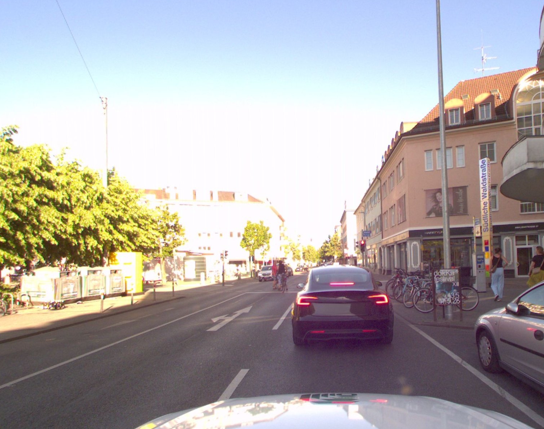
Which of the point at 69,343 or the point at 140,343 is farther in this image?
the point at 69,343

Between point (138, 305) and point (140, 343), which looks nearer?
point (140, 343)

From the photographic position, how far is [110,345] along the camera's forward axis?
291 inches

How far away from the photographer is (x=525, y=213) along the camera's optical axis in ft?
73.1

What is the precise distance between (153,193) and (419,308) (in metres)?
82.0

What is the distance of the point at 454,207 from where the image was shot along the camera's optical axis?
24666 millimetres

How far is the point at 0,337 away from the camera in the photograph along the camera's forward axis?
9374mm

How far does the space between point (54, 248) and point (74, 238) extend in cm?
149

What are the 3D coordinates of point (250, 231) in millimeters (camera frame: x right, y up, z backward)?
(-2395, -2283, -44736)

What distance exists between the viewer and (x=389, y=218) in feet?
113

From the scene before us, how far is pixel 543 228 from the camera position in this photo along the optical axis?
21.5 metres

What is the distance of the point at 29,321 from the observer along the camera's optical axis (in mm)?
12018

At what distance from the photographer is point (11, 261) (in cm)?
1543

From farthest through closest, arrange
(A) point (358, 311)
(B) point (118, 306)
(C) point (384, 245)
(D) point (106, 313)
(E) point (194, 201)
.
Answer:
1. (E) point (194, 201)
2. (C) point (384, 245)
3. (B) point (118, 306)
4. (D) point (106, 313)
5. (A) point (358, 311)

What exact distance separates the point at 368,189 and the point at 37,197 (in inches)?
1501

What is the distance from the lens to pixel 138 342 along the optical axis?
7.49 m

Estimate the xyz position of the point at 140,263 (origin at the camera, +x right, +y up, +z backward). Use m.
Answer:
(-7.39, -2.92, -21.42)

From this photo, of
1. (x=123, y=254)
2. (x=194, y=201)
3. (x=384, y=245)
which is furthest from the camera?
(x=194, y=201)

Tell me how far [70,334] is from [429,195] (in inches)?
942

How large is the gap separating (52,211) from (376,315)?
15454 millimetres

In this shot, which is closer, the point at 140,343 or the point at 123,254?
the point at 140,343

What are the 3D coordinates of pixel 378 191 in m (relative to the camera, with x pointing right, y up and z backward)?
(12.98, 2.73, -41.34)

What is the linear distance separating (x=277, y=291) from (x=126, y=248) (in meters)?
9.31
